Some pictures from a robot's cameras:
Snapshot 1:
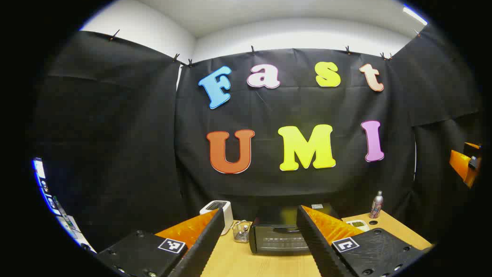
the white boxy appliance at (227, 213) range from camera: 641 millimetres.
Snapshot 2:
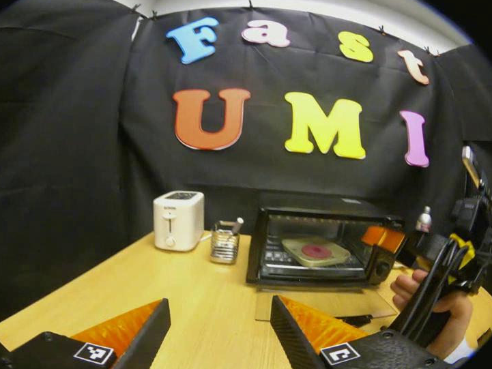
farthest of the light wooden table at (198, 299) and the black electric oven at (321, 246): The black electric oven.
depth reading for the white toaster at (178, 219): 526 millimetres.
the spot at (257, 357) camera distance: 200 millimetres.
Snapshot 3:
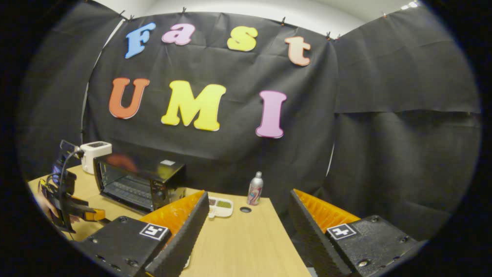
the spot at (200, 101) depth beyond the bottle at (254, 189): 133 millimetres.
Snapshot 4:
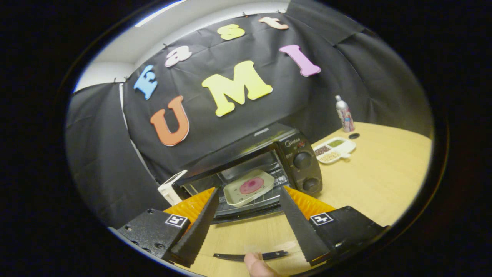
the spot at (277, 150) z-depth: 220 millimetres.
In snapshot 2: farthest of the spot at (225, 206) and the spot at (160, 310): The spot at (225, 206).
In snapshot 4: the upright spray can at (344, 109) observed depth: 425 millimetres.
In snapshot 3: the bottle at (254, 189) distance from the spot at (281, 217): 467 millimetres.
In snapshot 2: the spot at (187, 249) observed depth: 535 millimetres.
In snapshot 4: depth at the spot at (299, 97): 611 millimetres.
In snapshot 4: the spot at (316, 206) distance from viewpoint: 88 millimetres.
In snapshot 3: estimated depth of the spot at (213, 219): 537 millimetres.
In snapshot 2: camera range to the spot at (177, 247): 531 millimetres.
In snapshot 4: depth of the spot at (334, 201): 203 millimetres.
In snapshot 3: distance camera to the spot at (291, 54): 865 millimetres.
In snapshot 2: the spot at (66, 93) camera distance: 489 millimetres.
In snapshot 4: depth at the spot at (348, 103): 576 millimetres.
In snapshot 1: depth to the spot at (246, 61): 970 millimetres.
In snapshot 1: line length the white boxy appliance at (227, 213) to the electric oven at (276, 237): 314 millimetres.
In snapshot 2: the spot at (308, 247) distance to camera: 484 millimetres.
